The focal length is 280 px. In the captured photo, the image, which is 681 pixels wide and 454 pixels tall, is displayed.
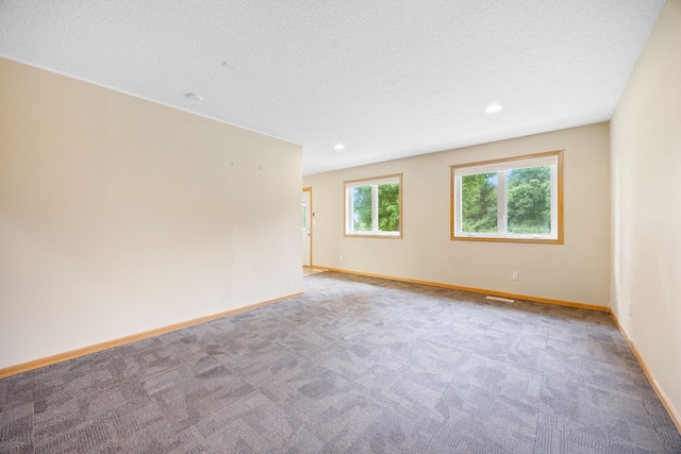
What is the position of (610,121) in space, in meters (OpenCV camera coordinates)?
(3.36, -1.31, 3.44)

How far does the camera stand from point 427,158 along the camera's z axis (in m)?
5.09

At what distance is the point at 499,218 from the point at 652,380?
274 cm

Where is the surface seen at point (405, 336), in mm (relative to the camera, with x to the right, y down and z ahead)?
(661, 1107, 2791)

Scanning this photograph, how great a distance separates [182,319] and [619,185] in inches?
195

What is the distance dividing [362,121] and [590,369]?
3238 millimetres

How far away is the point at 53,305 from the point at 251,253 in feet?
6.30

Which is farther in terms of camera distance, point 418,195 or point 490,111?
point 418,195

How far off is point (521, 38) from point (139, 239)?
369 cm

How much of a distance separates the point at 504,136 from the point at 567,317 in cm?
255

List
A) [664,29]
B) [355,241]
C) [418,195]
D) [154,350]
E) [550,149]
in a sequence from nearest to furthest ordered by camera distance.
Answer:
1. [664,29]
2. [154,350]
3. [550,149]
4. [418,195]
5. [355,241]

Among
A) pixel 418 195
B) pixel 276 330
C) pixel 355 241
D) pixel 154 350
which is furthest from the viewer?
pixel 355 241

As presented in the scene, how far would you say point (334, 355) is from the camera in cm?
239

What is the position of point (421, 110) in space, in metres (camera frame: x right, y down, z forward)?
(0.92, -1.32, 3.11)

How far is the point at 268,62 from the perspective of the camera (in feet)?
7.27

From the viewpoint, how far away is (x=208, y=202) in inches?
131

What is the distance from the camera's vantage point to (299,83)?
2.54 metres

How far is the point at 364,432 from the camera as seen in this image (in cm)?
152

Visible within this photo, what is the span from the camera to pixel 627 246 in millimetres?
2619

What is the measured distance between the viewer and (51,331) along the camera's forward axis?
2289mm

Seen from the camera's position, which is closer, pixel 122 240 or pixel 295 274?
pixel 122 240

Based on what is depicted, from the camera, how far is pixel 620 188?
2873 millimetres
